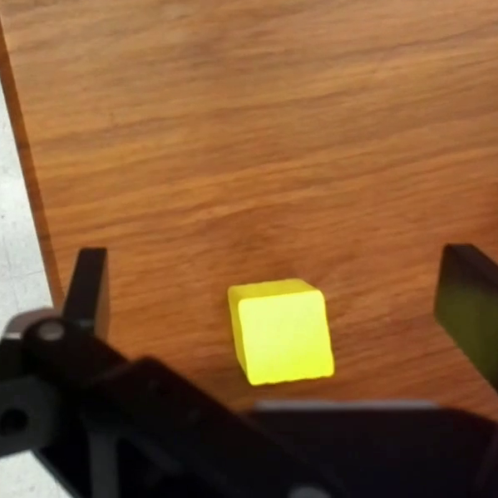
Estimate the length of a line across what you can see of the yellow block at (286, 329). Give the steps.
Real span: about 3.2 cm
Edge pixels: (234, 337), (327, 324)
Span in pixels = sqrt((327 - 234)^2 + (337 - 324)^2) = 94 px
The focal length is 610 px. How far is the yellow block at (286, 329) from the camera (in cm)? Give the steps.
Depth = focal length * real span / span in pixels = 610 * 3.2 / 94 = 20.8 cm
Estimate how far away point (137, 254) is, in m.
0.24
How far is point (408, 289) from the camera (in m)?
0.24
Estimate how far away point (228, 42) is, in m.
0.24
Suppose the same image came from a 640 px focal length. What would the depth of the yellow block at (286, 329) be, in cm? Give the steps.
Depth = focal length * real span / span in pixels = 640 * 3.2 / 94 = 21.8 cm
